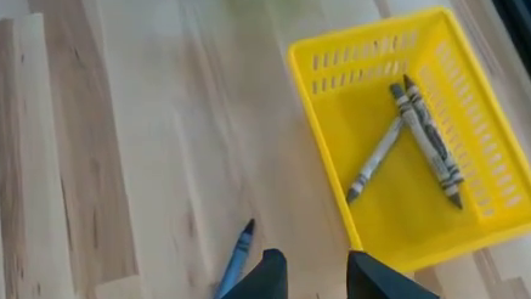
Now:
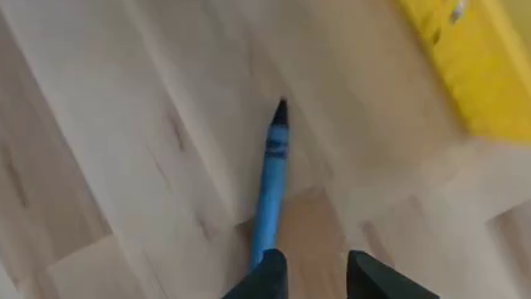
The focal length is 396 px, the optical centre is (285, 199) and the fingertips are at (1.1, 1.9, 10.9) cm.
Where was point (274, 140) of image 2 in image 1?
[242, 240]
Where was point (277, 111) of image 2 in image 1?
[248, 225]
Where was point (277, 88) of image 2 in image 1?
[251, 212]
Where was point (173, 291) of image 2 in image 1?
out of view
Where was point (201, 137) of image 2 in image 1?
[203, 231]
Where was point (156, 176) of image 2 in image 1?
[172, 247]
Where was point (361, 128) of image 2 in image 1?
[294, 244]
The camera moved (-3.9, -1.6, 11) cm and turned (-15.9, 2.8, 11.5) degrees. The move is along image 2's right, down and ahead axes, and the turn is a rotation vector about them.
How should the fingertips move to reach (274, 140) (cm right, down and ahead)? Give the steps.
Match in image 1: (242, 240)
Lens distortion: small
Corrected for the turn = (242, 240) rotated by (15.9, -2.8, -11.5) degrees = (220, 140)
Parallax in x = 220 - 274 = -54 px
Pixels from centre = 220 - 285 = -65 px
Depth = (focal length · move right - pixels from centre · move ahead) / parallax = (396 · (-3.9) - (-65) · 11) / (-54) = (-1544.4 - (-715)) / (-54) = -829.4 / (-54) = 15.4 cm
Right of the camera = (x - centre x) · depth / focal length = (274 - 285) · 15.4 / 396 = -0.4 cm
Down from the camera = (y - centre y) · depth / focal length = (140 - 199) · 15.4 / 396 = -2.3 cm
From the fingertips = (right, down, depth) - fingertips = (-0.4, -2.3, 15.4) - (1.1, 1.9, 10.9) = (-1.5, -4.2, 4.5) cm
Is that point where the fingertips would close? no
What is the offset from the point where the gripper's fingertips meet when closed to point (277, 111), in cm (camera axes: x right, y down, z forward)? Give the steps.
Match in image 1: (248, 225)
Lens distortion: small
Corrected for the turn = (248, 225) rotated by (15.9, -2.8, -11.5) degrees = (222, 123)
Parallax in x = 222 - 277 = -55 px
Pixels from centre = 222 - 285 = -63 px
Depth = (focal length · move right - pixels from centre · move ahead) / parallax = (396 · (-3.9) - (-63) · 11) / (-55) = (-1544.4 - (-693)) / (-55) = -851.4 / (-55) = 15.5 cm
Right of the camera = (x - centre x) · depth / focal length = (277 - 285) · 15.5 / 396 = -0.3 cm
Down from the camera = (y - centre y) · depth / focal length = (111 - 199) · 15.5 / 396 = -3.4 cm
From the fingertips = (right, down, depth) - fingertips = (-0.3, -3.4, 15.5) - (1.1, 1.9, 10.9) = (-1.4, -5.3, 4.6) cm
Is that point where the fingertips would close? no
